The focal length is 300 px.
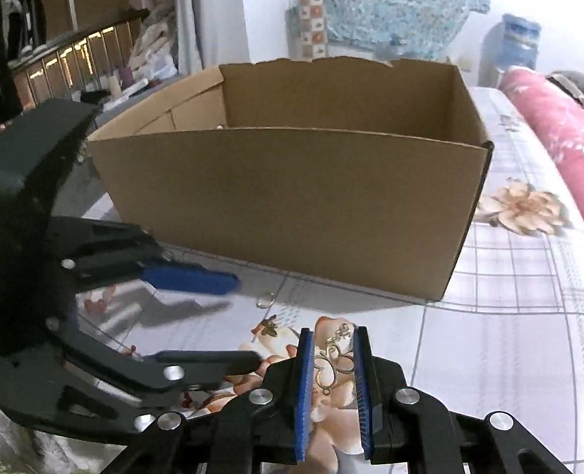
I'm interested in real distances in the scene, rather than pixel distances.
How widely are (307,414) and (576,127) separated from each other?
555 mm

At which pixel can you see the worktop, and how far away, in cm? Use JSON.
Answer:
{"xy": [501, 335], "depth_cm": 14.5}

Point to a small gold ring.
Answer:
(266,300)

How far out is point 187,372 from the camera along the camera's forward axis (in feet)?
0.395

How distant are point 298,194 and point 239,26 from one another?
73.10 inches

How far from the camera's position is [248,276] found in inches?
8.81

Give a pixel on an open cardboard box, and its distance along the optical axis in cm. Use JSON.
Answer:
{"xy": [290, 206], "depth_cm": 17.2}

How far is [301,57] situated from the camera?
1909mm

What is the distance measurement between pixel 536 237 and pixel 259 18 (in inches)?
78.67

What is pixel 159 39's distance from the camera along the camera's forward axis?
1569 millimetres

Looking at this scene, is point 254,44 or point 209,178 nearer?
point 209,178

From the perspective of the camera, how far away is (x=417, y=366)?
15.1 centimetres

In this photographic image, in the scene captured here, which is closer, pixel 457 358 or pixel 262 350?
pixel 457 358

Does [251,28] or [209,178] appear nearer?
[209,178]

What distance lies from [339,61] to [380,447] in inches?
13.56

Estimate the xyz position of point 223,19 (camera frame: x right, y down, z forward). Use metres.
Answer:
(-0.470, -1.323, 1.470)

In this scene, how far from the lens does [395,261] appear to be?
170 millimetres

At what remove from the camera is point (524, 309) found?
0.492 feet

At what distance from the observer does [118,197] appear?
0.247m

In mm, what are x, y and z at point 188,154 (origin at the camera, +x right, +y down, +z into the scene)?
(-63, -50, 172)
